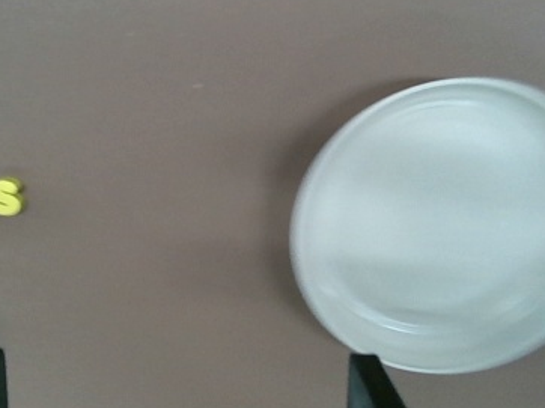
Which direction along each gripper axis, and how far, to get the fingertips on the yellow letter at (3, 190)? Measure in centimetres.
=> 13.1 cm left, 1.0 cm up, 22.7 cm forward
